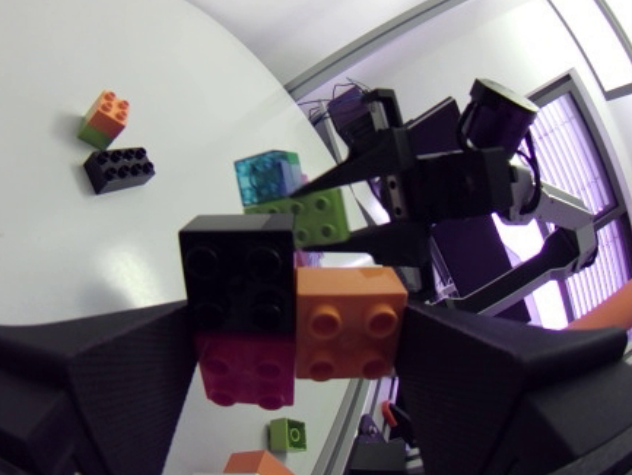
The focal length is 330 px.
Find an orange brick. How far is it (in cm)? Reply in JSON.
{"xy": [349, 320], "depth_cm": 9.5}
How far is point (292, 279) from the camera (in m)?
0.094
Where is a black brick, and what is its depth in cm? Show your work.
Pixel: (240, 272)
Opposite edges: (184, 275), (295, 275)
Size in pixels = 295 − 184 = 111 px
Actual size ≈ 3.3 cm
Depth = focal length × actual size ÷ size in pixels = 330 × 3.3 ÷ 111 = 9.8 cm
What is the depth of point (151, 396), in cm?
7.1
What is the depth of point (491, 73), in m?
1.871
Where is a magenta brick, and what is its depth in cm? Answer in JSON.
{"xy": [247, 371], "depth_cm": 9.9}
